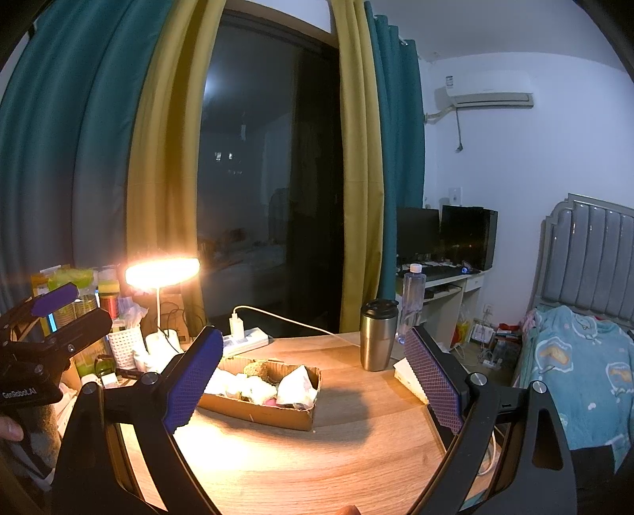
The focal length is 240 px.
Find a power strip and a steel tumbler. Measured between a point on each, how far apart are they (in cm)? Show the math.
Power strip: pixel (246, 341), depth ≈ 63.5 cm
Steel tumbler: pixel (377, 341), depth ≈ 51.1 cm
Gap across the image ≈ 33.2 cm
Depth gap = 63.5 - 51.1 = 12.4 cm
Total distance = sqrt(gap across the image^2 + depth gap^2) = sqrt(33.2^2 + 12.4^2) = 35.4 cm
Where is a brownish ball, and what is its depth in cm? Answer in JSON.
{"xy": [258, 369], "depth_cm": 45.4}
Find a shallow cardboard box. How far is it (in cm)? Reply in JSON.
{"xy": [274, 412], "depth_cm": 35.1}
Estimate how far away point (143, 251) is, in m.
0.616
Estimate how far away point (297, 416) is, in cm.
34.8
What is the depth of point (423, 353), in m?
0.093
